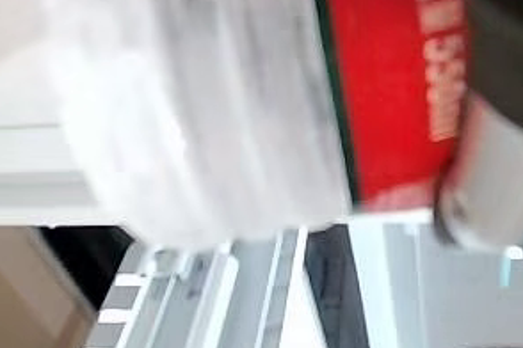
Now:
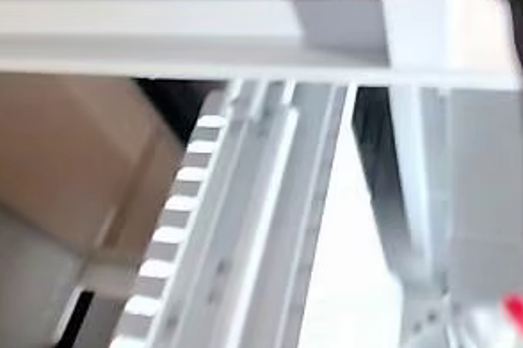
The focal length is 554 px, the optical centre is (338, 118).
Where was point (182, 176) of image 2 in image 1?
out of view
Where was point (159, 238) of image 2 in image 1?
out of view
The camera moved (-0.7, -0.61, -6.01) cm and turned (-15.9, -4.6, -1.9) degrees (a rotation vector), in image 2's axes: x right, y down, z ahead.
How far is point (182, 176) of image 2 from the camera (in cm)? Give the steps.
Same point in image 1: out of view, so can't triangulate
Depth ≈ 48.6 cm
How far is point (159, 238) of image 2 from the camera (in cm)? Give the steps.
Same point in image 1: out of view, so can't triangulate
Depth ≈ 45.8 cm
